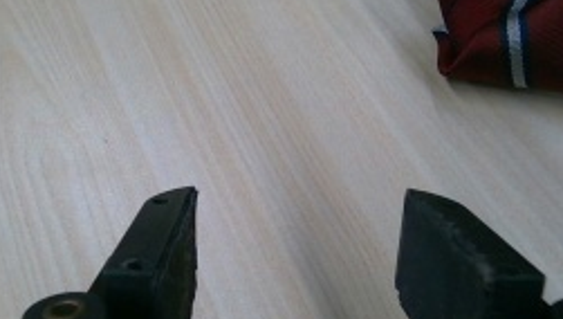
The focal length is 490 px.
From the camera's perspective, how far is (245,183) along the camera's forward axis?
17.1cm

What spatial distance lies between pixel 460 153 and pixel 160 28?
0.122 m

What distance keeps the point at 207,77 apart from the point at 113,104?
0.038 metres

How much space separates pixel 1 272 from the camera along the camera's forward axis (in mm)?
172

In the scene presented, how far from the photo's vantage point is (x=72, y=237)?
0.173 metres

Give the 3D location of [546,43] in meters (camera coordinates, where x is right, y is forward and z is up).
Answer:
(0.077, 0.148, 0.033)

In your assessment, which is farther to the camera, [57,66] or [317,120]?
[57,66]

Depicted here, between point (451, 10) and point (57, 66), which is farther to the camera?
point (57, 66)

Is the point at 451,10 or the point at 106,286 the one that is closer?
the point at 106,286

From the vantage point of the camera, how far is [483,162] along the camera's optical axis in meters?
0.164

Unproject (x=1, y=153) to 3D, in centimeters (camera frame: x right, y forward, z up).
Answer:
(-11.1, 18.7, 0.2)

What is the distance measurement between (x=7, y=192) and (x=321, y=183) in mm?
120

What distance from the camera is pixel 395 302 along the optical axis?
15.4cm

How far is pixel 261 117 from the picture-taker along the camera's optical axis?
17.8cm

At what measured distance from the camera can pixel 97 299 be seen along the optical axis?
66 millimetres

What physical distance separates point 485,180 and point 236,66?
0.096m

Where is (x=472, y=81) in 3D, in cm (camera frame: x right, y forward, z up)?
(6.2, 16.6, 2.5)

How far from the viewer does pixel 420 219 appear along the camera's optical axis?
0.093m

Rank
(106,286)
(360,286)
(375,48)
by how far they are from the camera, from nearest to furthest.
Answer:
1. (106,286)
2. (360,286)
3. (375,48)

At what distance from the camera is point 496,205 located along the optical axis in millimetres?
159

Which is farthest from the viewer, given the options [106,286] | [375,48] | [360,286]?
[375,48]

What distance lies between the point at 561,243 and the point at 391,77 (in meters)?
0.076

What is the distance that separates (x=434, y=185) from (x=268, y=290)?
0.065 meters
